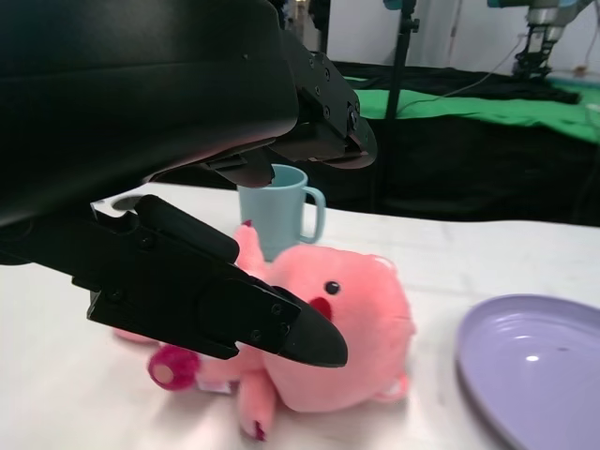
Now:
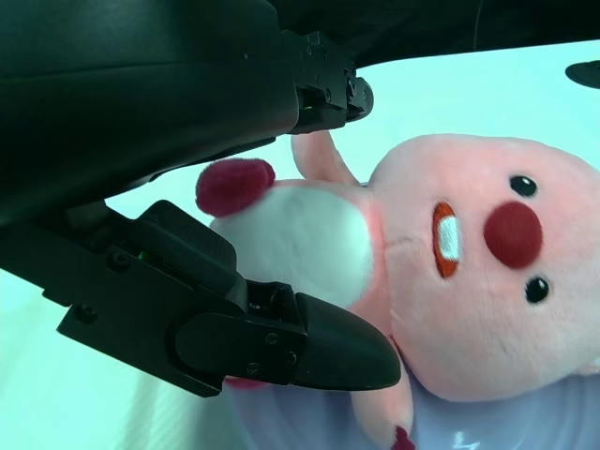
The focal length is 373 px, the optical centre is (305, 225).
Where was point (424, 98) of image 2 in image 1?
[555, 251]
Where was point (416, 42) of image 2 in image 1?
[522, 211]
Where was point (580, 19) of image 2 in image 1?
out of view
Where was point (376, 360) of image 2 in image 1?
on the gripper
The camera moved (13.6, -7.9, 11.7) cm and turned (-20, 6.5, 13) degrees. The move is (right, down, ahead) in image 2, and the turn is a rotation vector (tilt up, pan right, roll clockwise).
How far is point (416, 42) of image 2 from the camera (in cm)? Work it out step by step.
Match in image 1: (522, 211)
Lens distortion: small
Without the rotation = (522, 211) rotated by (20, -6.5, -13) degrees = (463, 31)
Disparity in x = 463 - 416 = 47 px
Pixels from centre = 463 - 305 = 158 px
Depth = (focal length * move right - pixels from centre * move ahead) / disparity = (373 * 13.6 - 158 * 11.7) / 47 = (5072.8 - 1848.6) / 47 = 3224.2 / 47 = 68.6 cm
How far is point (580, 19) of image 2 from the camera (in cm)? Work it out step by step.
Match in image 1: out of view, so can't triangulate
Depth by eye ≈ 65.4 cm
